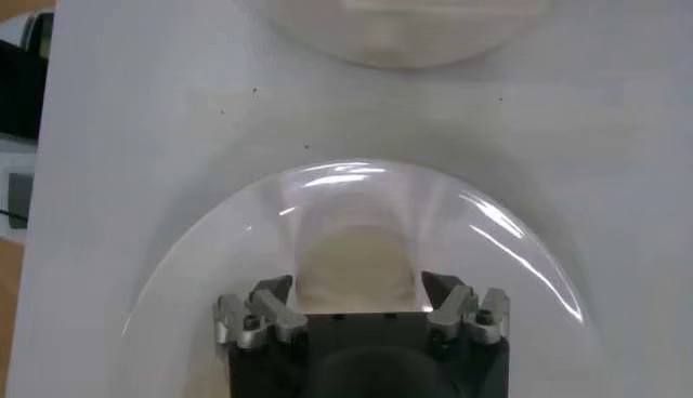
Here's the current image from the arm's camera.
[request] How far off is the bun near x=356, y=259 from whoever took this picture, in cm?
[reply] 24.9 centimeters.
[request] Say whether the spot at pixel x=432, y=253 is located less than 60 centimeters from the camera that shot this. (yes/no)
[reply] Yes.
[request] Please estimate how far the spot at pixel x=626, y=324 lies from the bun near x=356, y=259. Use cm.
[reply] 20.0 centimeters.
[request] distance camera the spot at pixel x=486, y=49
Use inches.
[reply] 11.0 inches.
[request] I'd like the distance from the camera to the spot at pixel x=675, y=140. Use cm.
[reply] 27.0 centimeters.
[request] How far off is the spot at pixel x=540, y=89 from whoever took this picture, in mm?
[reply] 276 millimeters.
